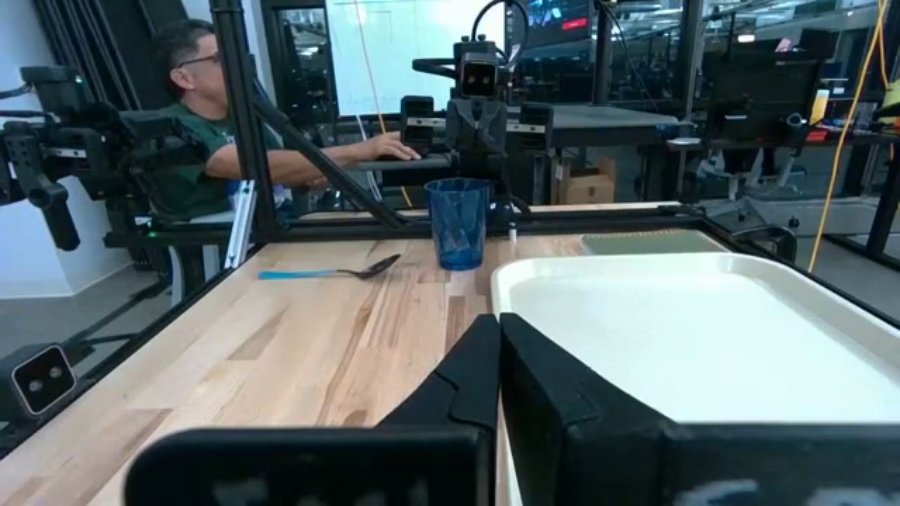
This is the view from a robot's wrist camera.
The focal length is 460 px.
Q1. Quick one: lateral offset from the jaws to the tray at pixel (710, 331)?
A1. 23.9 centimeters right

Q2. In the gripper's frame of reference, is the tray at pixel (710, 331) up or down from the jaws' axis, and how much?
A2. 17.4 centimeters down

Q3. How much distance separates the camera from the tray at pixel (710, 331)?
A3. 45.2 centimeters

